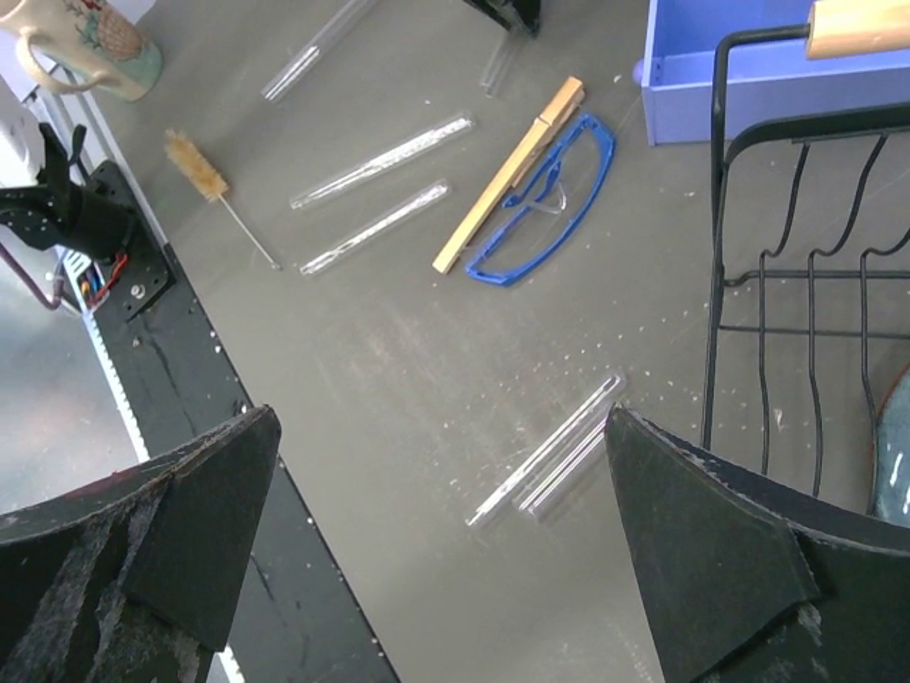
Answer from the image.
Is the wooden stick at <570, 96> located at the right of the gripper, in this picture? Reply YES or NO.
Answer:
YES
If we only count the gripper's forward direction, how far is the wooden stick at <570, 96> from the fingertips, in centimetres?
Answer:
33.1
